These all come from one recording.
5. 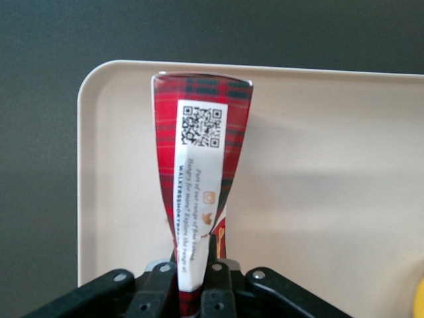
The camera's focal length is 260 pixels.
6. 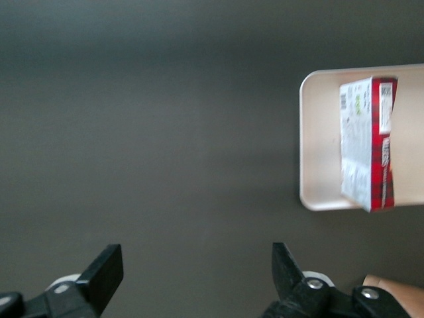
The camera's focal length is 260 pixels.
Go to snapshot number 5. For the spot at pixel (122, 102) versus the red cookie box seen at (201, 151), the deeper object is the spot at pixel (122, 102).
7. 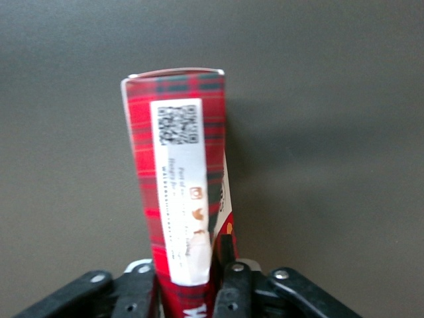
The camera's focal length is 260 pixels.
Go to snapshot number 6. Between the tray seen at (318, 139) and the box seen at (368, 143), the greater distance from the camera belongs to the tray.
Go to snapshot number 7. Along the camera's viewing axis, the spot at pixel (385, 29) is 0.19 m out.
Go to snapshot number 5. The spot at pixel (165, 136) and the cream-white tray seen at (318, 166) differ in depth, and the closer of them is the spot at pixel (165, 136).
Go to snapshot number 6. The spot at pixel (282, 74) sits 0.48 m from the camera.
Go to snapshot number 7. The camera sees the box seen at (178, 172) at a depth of 0.10 m.
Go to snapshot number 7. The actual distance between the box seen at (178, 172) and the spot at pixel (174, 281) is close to 0.05 m.
